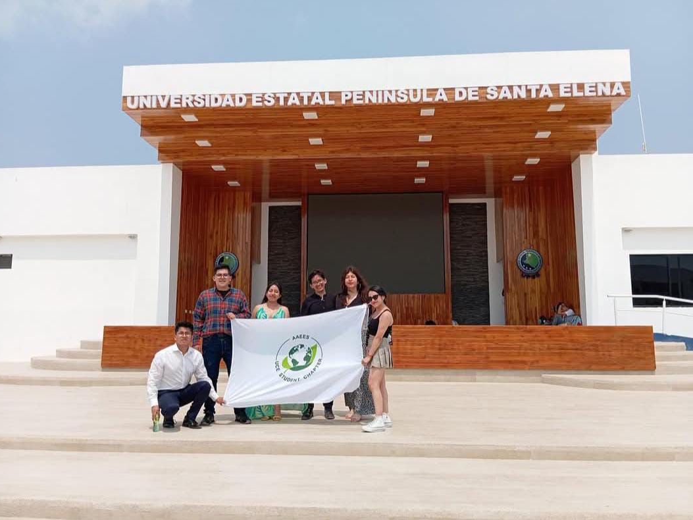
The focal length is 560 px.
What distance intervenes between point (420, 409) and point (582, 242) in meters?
5.95

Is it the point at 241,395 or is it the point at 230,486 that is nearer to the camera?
the point at 230,486

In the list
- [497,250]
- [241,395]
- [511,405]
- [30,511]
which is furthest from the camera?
[497,250]

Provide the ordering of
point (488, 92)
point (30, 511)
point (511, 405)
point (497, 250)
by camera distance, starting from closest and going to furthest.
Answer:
point (30, 511), point (511, 405), point (488, 92), point (497, 250)

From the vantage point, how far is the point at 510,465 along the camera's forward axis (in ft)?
11.4

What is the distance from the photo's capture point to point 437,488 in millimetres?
2987

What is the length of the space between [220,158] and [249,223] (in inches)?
102

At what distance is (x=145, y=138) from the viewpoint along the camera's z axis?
9713mm

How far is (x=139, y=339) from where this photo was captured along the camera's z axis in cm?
832

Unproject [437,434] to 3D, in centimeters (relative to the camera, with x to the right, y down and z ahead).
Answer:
(65, 125, 400)

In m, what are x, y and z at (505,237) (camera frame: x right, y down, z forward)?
(3.48, -0.48, 12.28)

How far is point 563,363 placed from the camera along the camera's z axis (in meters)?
7.82

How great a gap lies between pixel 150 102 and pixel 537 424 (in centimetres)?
731

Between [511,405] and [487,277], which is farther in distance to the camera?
[487,277]

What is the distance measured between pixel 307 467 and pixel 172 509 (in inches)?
36.9

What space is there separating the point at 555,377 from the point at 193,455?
5448mm

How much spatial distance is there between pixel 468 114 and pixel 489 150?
124 centimetres

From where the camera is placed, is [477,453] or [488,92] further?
[488,92]

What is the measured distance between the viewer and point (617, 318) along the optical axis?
1068 cm

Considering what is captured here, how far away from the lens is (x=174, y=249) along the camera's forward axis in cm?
1056

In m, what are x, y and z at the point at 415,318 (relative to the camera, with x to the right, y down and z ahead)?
(1.49, 1.27, 12.04)

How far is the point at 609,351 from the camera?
25.4ft

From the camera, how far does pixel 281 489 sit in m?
2.97
